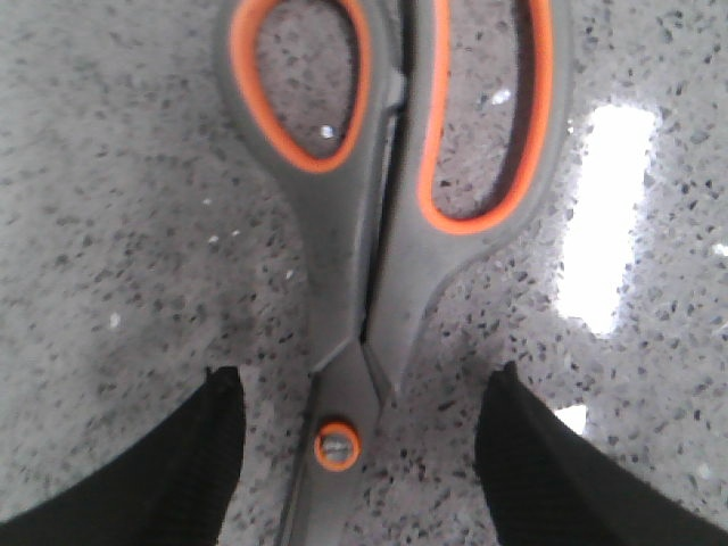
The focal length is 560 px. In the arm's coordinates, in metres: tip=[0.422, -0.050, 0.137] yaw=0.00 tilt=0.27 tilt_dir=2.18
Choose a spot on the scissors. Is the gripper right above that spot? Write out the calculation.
Scissors: pixel (364, 263)
Going straight down, the gripper lands at: (368, 393)
Error right in the image ≈ -0.003 m
Error up in the image ≈ 0.029 m
Image right, in the arm's axes = (cos(yaw), sin(yaw)) = (cos(0.00), sin(0.00)) = (1.000, 0.000)
Image up, in the arm's axes = (-sin(yaw), cos(yaw)) = (0.000, 1.000)
Move = error right × image right + error up × image up = -0.003 × (1.000, 0.000) + 0.029 × (0.000, 1.000) = (-0.003, 0.029) m
New position = tip + move = (0.422, -0.050) + (-0.003, 0.029) = (0.419, -0.021) m
Length of the move = √((-0.003)² + 0.029²) = 0.029 m
Lined up (within 0.02 m)? 0.029 ≥ 0.02, so no
